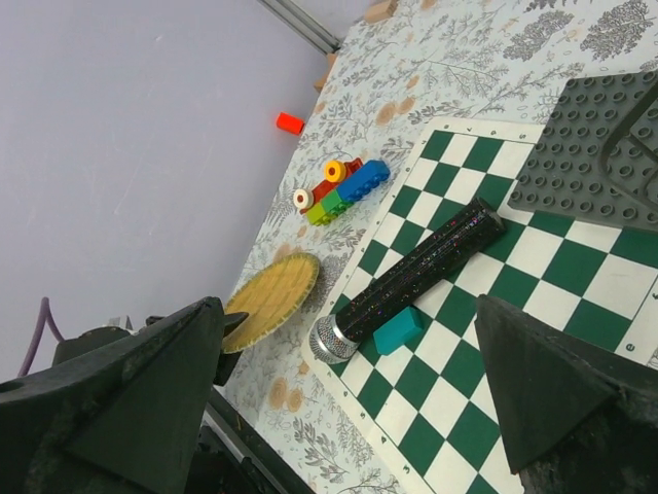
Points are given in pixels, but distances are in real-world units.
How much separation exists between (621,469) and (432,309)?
353 millimetres

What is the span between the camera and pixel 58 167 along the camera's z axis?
0.717 m

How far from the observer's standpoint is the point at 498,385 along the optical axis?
4.92 inches

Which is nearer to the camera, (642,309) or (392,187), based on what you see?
(642,309)

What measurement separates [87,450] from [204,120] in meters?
0.822

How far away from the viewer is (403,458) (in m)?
0.373

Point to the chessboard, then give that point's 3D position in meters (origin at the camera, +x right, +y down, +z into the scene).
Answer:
(443, 410), at (0.095, 0.135, 0.362)

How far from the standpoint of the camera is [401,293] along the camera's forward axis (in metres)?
0.414

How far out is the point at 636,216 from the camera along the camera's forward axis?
29.3cm

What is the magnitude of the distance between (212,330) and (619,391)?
109 millimetres

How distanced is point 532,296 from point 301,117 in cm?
70.3

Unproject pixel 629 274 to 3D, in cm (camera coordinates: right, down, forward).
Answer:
(20.5, 1.8, 29.0)

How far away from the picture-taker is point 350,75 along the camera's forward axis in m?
0.779

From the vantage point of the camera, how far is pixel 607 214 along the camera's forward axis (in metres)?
0.307

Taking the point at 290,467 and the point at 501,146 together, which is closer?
the point at 501,146

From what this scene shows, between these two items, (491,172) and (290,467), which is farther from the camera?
(290,467)

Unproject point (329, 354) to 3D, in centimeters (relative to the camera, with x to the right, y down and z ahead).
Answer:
(0.1, 10.8, 44.8)

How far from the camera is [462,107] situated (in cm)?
50.4
